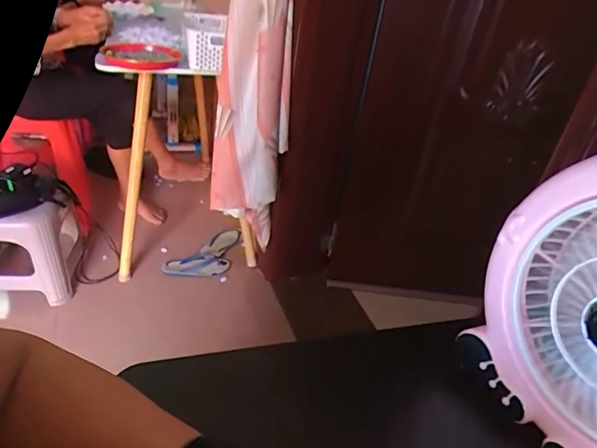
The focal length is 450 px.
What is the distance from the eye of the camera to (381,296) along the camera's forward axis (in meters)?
1.684

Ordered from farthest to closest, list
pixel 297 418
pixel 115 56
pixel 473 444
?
pixel 115 56 → pixel 297 418 → pixel 473 444

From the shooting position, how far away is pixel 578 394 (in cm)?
36.7

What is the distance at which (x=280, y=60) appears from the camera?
3.679ft

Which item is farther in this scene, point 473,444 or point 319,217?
point 319,217

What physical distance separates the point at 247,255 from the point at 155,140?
56.8 centimetres

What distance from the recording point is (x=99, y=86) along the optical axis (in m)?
1.618

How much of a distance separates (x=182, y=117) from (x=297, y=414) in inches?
83.12

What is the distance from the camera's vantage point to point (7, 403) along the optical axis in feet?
0.991

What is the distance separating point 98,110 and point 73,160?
21.8cm

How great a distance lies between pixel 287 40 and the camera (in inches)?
43.76

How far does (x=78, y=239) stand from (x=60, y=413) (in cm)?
134.5

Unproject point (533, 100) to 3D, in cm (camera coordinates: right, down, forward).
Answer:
(63.8, -33.4, 123.5)

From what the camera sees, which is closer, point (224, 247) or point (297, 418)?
point (297, 418)

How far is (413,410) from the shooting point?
453 mm

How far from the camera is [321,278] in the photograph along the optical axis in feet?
5.610

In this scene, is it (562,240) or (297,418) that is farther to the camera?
(297,418)

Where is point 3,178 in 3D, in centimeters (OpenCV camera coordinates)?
(-84.4, -12.9, 126.8)

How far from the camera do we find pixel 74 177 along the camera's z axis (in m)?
1.568

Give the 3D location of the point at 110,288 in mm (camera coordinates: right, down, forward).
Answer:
(-725, 250, 1719)

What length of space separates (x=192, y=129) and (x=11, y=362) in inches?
83.99

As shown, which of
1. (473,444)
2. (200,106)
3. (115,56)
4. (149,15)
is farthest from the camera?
(200,106)

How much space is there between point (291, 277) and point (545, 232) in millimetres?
1429
